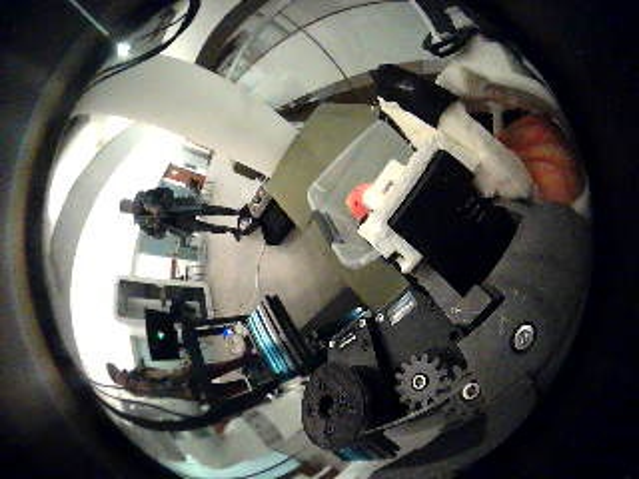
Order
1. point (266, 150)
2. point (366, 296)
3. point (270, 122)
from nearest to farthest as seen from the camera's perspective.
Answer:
1. point (366, 296)
2. point (270, 122)
3. point (266, 150)

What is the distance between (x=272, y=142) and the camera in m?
1.122

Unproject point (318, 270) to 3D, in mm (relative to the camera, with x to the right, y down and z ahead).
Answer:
(14, 285, 1206)

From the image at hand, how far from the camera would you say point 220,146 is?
2.915 feet

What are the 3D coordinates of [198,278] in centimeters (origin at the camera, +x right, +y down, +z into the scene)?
(-334.0, 121.5, 345.9)

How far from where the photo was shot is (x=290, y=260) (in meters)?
1.415

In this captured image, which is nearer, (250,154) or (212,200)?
(250,154)

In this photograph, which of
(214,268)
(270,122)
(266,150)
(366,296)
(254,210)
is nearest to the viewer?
(366,296)

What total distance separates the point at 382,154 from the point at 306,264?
1040mm

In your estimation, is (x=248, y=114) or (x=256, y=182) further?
(x=256, y=182)

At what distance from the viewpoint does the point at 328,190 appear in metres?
0.513

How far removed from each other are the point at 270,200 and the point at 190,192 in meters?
4.548

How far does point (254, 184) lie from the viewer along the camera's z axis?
8.039 ft

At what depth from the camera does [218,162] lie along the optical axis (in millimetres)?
5102

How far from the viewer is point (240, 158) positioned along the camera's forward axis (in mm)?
1049

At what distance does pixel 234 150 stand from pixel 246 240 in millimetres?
1346

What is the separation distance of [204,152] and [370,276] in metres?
8.234

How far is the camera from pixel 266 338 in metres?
0.372

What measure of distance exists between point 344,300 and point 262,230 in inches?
47.30

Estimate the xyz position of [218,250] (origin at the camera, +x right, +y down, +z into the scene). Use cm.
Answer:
(-206.3, 31.4, 280.3)

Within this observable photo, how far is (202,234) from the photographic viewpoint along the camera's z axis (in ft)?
13.534

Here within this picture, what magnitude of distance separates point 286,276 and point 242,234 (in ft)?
3.143

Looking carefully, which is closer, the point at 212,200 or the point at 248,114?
the point at 248,114
